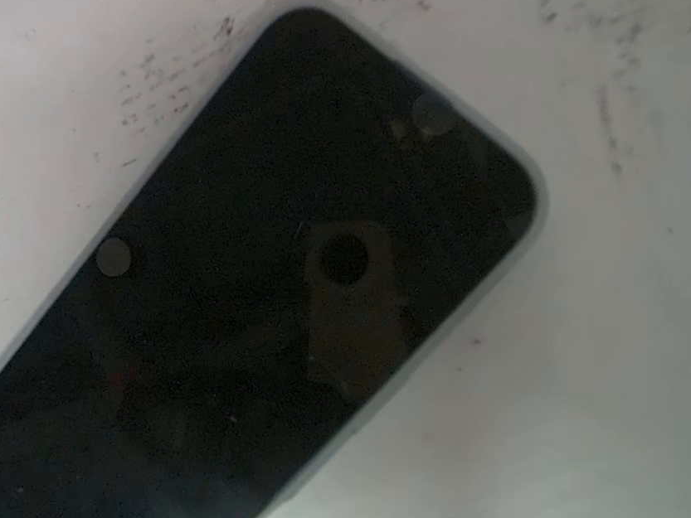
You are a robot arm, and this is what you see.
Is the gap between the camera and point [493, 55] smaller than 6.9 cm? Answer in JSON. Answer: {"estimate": false}
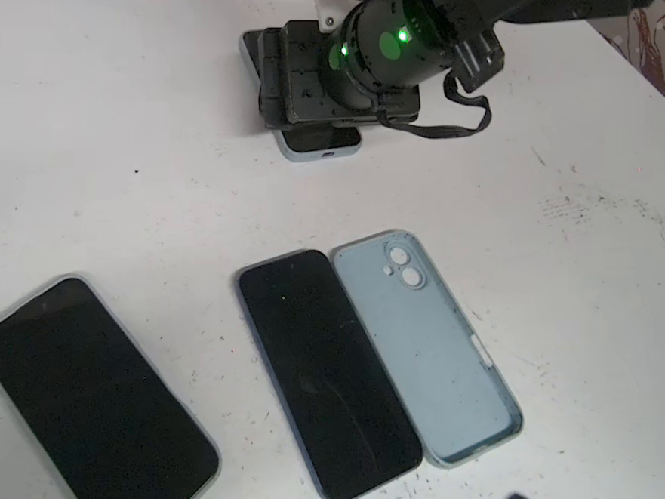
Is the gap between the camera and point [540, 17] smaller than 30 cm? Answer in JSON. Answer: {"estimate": true}
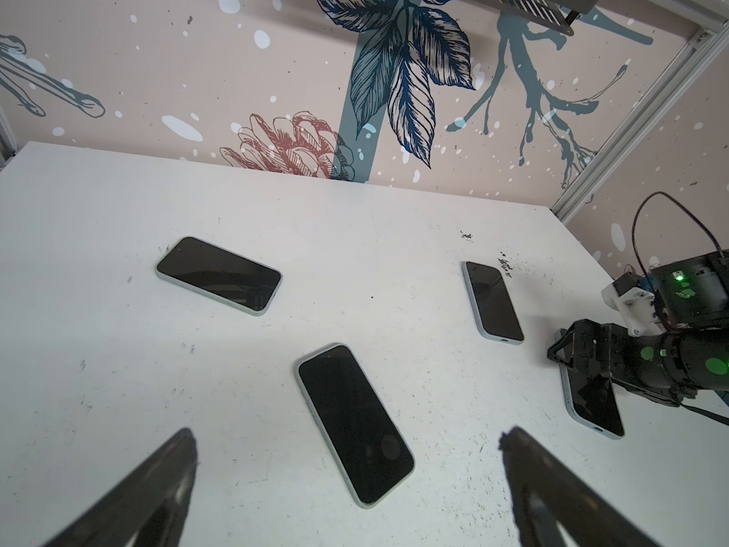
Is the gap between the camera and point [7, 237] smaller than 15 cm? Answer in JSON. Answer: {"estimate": false}
